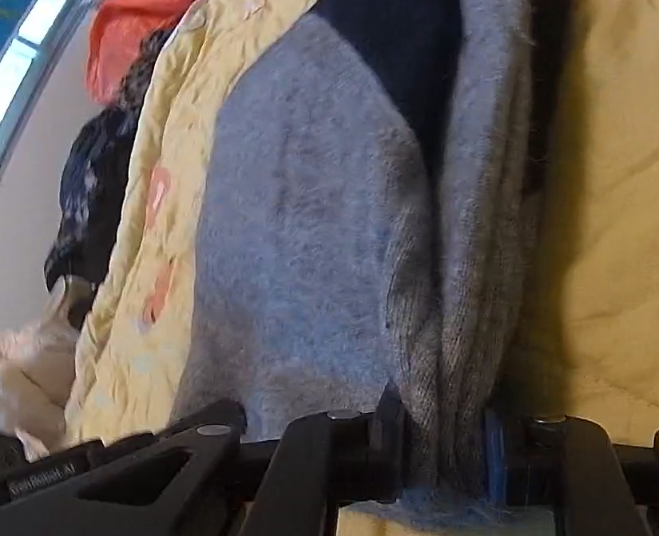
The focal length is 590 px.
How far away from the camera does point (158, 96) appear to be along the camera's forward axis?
737 mm

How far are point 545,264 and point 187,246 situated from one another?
35.4 cm

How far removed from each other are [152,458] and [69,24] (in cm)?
259.6

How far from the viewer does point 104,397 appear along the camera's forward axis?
1.876ft

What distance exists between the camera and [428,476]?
0.365 feet

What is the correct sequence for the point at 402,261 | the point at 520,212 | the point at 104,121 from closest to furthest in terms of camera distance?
the point at 402,261, the point at 520,212, the point at 104,121

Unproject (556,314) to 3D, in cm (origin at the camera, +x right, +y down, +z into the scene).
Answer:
(5.8, 1.2, 14.5)

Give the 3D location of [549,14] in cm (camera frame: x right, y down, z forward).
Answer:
(7.1, -8.6, 17.7)

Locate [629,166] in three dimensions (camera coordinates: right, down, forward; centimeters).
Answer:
(7.8, -2.7, 14.1)

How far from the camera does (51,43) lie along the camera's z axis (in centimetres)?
215.6

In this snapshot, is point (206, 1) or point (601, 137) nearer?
point (601, 137)

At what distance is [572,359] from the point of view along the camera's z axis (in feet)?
0.447

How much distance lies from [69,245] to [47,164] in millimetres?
1323

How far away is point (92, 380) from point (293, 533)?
731mm

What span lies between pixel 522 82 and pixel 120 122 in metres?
0.862

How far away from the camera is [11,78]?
2.059 meters

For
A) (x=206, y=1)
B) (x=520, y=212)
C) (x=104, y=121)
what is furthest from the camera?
(x=104, y=121)

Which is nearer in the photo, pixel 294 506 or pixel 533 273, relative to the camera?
pixel 294 506

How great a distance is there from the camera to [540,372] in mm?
142

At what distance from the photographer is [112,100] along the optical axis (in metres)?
1.111

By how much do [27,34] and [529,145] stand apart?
8.275 ft

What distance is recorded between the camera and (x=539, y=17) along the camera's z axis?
176 millimetres

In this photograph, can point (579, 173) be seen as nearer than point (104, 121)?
Yes
